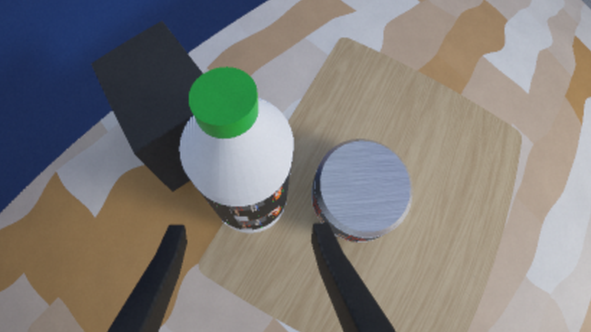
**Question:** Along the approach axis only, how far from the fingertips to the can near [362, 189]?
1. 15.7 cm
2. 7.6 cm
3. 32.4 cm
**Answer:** 2. 7.6 cm

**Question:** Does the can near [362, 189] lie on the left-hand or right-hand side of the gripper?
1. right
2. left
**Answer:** 1. right

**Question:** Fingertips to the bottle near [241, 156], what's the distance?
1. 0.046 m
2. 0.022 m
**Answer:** 1. 0.046 m

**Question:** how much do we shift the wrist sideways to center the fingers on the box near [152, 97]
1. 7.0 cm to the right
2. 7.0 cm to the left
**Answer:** 2. 7.0 cm to the left

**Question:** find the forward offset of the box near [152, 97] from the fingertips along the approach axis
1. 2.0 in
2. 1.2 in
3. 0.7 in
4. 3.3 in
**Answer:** 4. 3.3 in

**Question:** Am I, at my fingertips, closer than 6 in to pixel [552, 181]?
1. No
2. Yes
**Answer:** 1. No

